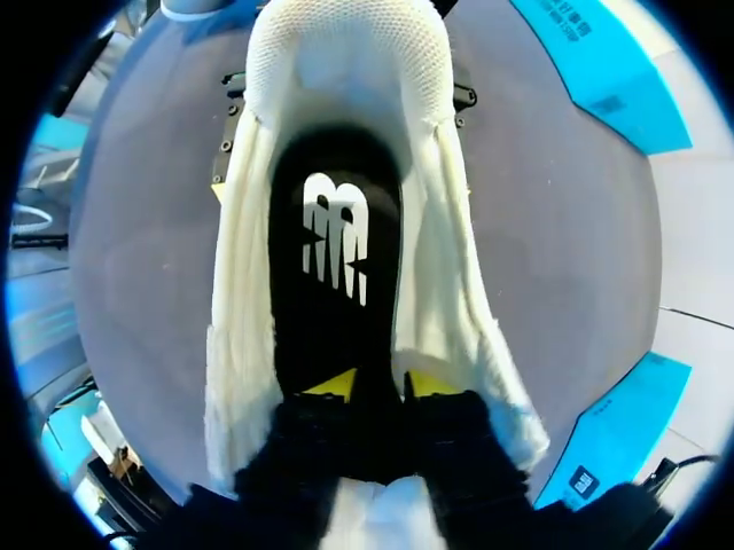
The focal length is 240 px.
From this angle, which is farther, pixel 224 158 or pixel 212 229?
pixel 212 229

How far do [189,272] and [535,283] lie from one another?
262 millimetres

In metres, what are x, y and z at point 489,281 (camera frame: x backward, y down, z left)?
(-0.162, 0.000, -0.076)

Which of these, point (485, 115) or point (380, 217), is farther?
point (485, 115)

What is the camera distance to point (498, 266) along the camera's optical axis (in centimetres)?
16.2

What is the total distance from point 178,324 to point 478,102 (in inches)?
11.47

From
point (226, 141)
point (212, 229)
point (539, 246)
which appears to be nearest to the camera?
point (226, 141)

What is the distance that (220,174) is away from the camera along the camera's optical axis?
0.080 meters

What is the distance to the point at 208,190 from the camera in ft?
0.407

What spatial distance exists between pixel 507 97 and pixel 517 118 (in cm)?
2.3

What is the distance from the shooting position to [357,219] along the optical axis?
0.104 m

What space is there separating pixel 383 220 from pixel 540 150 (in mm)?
173

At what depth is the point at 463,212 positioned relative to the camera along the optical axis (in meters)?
0.061

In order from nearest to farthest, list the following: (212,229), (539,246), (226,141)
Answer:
(226,141)
(212,229)
(539,246)

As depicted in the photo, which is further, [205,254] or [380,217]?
[205,254]

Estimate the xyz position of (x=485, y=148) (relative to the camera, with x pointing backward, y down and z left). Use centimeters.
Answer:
(-15.0, -10.0, -7.7)

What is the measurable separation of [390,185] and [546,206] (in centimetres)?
14.8

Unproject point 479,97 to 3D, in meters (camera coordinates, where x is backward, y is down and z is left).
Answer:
(-0.144, -0.151, -0.079)

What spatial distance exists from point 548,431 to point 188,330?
1.267 ft

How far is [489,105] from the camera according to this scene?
14.6 cm

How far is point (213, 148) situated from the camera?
0.120m

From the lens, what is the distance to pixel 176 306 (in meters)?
0.129

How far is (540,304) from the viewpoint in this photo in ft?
0.567
